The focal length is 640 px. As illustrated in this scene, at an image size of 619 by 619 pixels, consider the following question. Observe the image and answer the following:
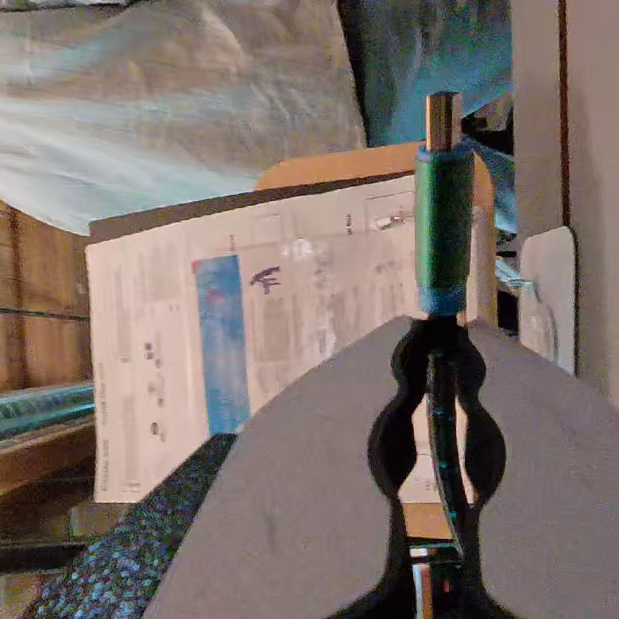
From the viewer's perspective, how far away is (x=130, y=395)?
2.373 ft

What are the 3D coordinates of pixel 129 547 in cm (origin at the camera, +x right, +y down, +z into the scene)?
(-2.1, 2.9, 7.9)

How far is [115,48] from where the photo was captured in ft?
2.899

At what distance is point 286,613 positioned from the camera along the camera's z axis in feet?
0.220

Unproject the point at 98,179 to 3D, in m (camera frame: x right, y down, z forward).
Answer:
(-0.265, -0.163, 0.950)

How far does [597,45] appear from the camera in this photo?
0.502 meters

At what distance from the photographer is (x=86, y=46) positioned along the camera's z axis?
34.84 inches

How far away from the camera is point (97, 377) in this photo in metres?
0.759

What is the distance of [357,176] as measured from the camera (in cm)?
59.0

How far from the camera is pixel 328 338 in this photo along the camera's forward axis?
0.589 m

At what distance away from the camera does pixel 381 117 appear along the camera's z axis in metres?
0.927
